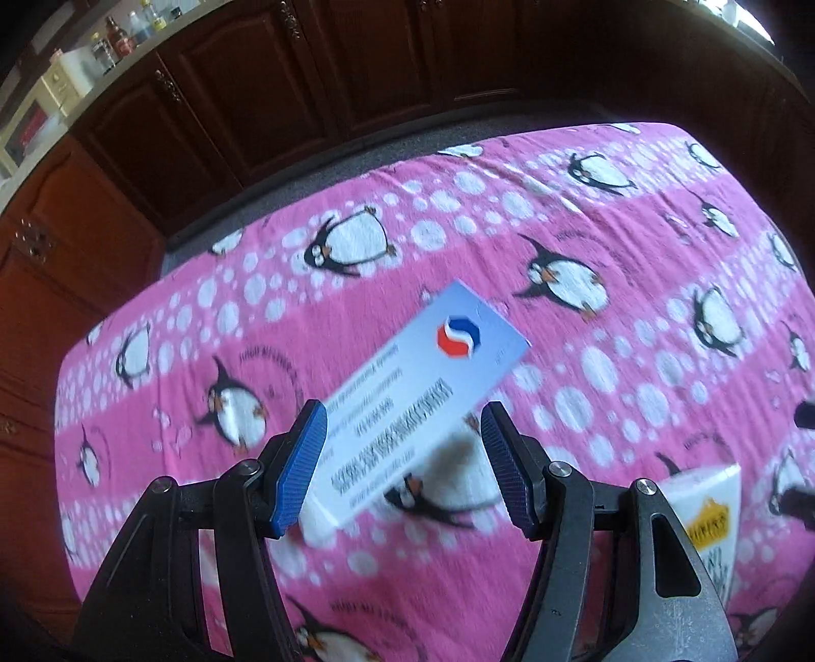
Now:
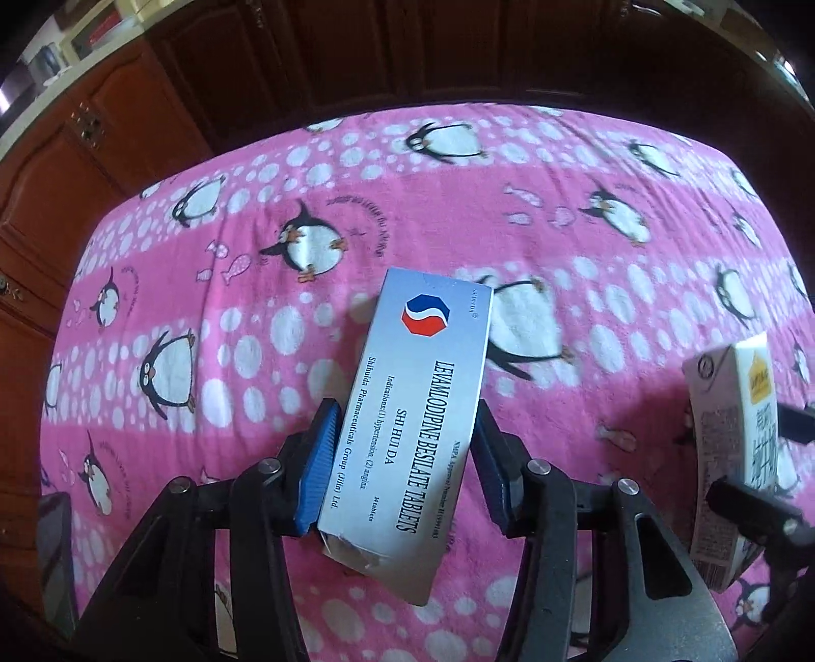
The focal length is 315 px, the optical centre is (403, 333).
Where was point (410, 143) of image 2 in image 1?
[311, 255]
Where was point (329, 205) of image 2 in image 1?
[242, 361]
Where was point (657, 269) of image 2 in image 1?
[619, 339]
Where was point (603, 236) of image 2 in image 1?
[547, 322]
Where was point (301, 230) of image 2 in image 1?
[224, 396]
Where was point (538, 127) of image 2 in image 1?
[455, 182]
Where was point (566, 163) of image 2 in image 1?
[492, 228]
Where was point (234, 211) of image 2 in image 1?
[164, 371]
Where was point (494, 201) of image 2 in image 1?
[409, 319]
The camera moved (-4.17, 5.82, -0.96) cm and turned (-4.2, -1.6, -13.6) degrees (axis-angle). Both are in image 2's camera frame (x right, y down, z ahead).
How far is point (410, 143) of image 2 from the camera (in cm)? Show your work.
Same point in image 1: (311, 255)
Lens distortion: too large to triangulate
Estimated depth ≈ 18.6 cm
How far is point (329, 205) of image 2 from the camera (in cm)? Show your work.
Same point in image 1: (242, 361)
Lens distortion: too large to triangulate
Estimated depth ≈ 17.1 cm
